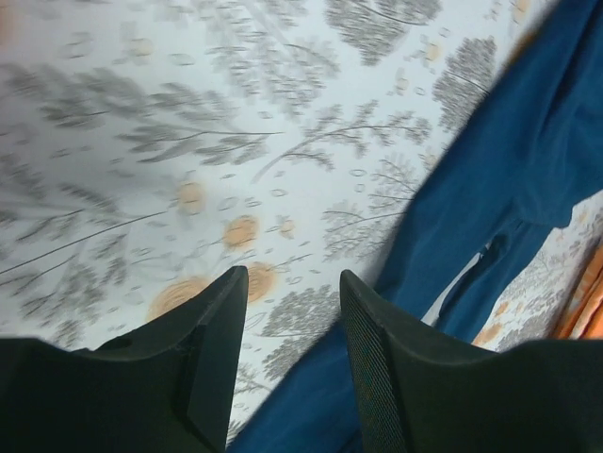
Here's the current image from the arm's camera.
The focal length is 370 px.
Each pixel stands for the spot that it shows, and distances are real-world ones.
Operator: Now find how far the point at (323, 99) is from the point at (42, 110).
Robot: approx 12.8 cm
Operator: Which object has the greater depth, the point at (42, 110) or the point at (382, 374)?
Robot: That's the point at (42, 110).
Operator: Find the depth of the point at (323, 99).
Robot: About 19.8 cm from the camera.
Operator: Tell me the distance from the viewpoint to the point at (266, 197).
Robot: Around 20.8 cm.
